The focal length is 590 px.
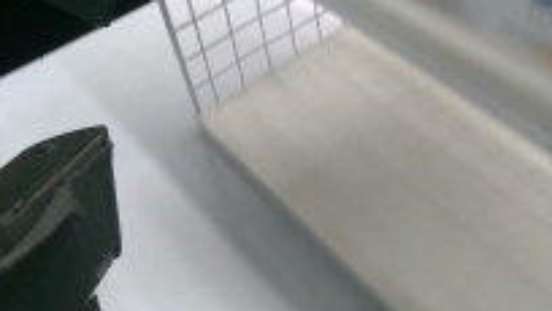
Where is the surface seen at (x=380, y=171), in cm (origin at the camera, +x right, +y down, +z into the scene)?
(6.7, 1.0, 37.5)

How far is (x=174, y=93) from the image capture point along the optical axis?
0.472 m

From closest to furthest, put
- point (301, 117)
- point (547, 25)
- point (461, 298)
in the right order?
point (547, 25)
point (461, 298)
point (301, 117)

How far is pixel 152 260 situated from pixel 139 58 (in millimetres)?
203

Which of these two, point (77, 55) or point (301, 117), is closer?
point (301, 117)

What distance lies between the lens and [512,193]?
34.7 cm

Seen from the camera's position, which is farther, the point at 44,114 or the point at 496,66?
the point at 44,114

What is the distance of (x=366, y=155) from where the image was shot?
0.384m

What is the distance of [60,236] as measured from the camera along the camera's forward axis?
0.077 metres

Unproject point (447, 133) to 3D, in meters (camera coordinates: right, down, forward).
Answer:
(0.115, -0.015, 0.385)

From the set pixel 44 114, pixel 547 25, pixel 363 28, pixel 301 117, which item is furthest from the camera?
pixel 44 114

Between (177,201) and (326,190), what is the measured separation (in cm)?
10.2

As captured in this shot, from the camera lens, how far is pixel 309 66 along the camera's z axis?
451 mm

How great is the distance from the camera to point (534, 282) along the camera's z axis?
30.9cm

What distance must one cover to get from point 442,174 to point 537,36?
229mm

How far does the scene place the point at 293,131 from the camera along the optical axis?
409 millimetres

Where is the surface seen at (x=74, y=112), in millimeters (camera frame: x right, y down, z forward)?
(-156, -35, 473)

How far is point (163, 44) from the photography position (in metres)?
0.514

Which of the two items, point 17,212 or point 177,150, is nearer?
point 17,212

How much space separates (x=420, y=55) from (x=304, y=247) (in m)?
0.209

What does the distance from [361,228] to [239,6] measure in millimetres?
270

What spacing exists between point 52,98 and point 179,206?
16.8 centimetres

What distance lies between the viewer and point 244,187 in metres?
0.400
